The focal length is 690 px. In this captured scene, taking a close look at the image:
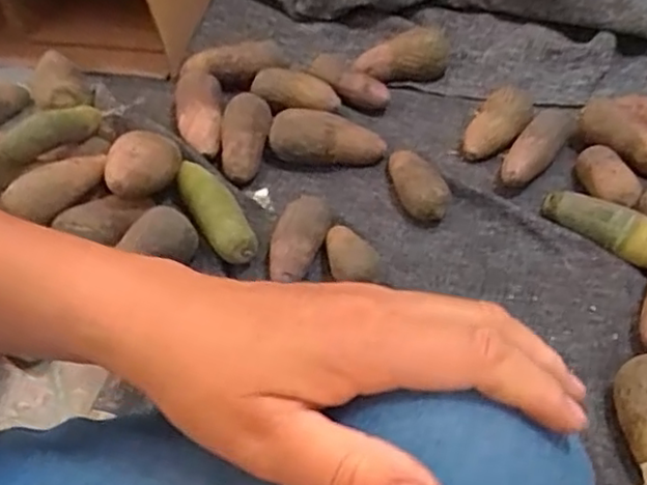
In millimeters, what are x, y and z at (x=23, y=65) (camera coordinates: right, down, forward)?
(-514, -301, 1257)

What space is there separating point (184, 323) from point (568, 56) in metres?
1.145

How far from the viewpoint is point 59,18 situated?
48.18 inches

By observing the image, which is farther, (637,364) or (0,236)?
(637,364)

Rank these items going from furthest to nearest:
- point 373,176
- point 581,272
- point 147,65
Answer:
point 147,65 > point 373,176 > point 581,272

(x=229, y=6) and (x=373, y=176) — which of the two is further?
(x=229, y=6)

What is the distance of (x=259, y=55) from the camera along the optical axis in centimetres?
113.9

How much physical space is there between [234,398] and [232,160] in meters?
0.824

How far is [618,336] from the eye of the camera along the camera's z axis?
80.9cm

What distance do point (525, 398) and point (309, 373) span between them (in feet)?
0.220

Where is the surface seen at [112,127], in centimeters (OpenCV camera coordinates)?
(-30.1, -16.3, 103.1)

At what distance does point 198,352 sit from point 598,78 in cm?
115.3

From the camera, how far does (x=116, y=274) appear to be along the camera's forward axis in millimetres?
256

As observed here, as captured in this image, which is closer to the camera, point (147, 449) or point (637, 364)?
point (147, 449)

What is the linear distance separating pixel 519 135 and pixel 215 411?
0.898 m

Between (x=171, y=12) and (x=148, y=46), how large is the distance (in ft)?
0.353

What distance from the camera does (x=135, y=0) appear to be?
112.7 cm

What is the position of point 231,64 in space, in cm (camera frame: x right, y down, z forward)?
(-14.5, -28.4, 114.5)

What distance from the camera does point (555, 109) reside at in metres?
1.117

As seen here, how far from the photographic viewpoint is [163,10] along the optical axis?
126.7cm

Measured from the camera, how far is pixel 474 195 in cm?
97.5

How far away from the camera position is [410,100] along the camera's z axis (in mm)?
1162

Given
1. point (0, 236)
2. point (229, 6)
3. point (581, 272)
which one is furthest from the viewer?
point (229, 6)
